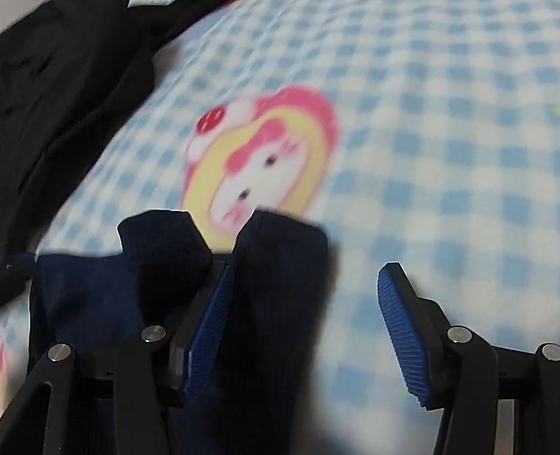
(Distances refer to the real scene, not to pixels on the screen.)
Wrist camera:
Estimate the distance that separates the spot at (x=240, y=423) and the spot at (x=346, y=195).
0.112 meters
Tell me: the spot at (x=490, y=30) or the spot at (x=69, y=79), which is nearer the camera?
The spot at (x=490, y=30)
How far does the camera sit from the spot at (x=470, y=336)?
0.074 meters
What's the distance to the spot at (x=239, y=164) from the camera position?
0.194 meters
The spot at (x=239, y=164) and the spot at (x=490, y=30): distance?
0.193 meters
